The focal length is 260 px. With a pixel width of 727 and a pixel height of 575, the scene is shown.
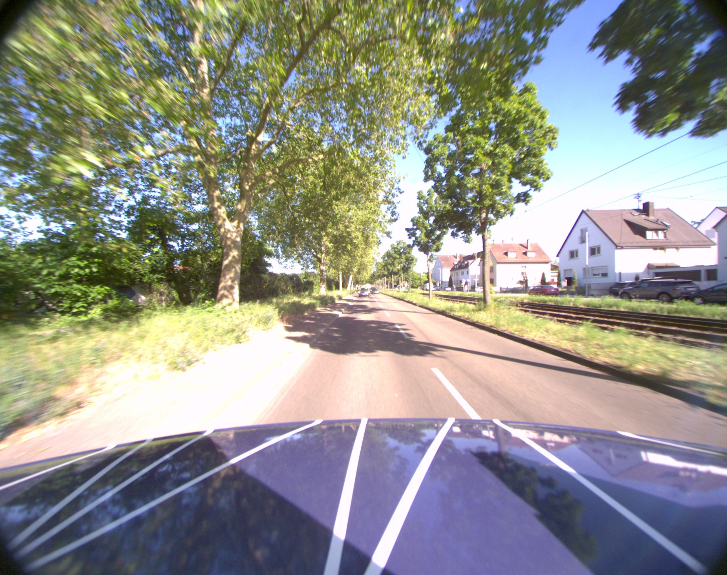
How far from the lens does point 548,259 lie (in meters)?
58.9

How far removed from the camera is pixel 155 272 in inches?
551

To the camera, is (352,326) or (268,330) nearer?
(268,330)

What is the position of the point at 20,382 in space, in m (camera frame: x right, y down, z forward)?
(-4.21, 1.16, 3.17)

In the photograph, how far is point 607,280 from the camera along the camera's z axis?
32430 mm

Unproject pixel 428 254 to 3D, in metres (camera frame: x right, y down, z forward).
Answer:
(5.47, -2.74, 21.56)

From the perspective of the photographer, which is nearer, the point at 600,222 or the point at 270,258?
the point at 270,258

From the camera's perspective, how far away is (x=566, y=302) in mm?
17520

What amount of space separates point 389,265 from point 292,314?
128ft

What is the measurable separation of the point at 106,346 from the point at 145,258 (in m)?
11.1

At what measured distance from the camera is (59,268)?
8206mm

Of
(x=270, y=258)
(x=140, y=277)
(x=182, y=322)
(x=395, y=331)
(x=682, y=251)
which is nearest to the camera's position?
(x=182, y=322)

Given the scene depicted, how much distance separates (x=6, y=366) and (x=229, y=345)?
10.9ft

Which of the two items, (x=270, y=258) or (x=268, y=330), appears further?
(x=270, y=258)

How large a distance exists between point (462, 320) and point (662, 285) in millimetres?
18040

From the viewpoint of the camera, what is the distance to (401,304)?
24.0 m

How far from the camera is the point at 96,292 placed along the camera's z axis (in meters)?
9.60

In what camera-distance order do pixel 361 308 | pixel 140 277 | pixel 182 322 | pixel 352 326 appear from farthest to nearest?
pixel 361 308 > pixel 140 277 > pixel 352 326 > pixel 182 322

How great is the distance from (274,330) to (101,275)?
22.3 feet

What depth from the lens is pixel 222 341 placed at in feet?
21.1

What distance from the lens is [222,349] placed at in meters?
6.29

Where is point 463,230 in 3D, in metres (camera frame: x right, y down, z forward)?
(4.46, -2.54, 11.42)

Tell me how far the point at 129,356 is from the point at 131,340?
0.40 metres
